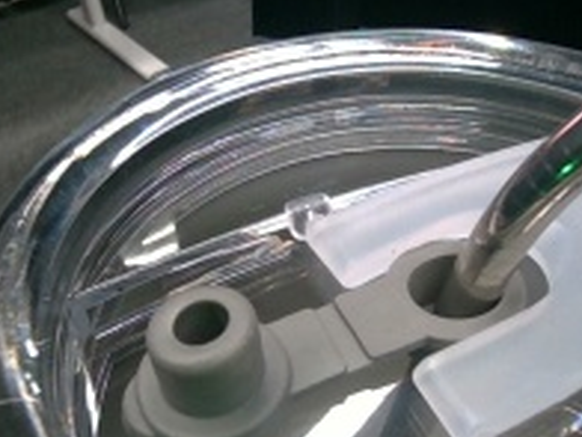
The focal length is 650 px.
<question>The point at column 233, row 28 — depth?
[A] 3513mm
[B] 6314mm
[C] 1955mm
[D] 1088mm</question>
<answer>[C]</answer>
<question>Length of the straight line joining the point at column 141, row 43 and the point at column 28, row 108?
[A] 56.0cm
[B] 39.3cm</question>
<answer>[B]</answer>
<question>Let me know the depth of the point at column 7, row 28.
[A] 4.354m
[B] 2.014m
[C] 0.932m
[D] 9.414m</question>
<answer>[B]</answer>
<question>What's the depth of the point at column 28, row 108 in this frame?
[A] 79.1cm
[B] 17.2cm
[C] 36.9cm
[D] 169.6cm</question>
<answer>[D]</answer>
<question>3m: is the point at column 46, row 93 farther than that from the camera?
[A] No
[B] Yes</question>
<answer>[A]</answer>
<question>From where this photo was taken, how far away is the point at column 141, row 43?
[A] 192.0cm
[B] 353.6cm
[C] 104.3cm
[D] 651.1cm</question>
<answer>[A]</answer>
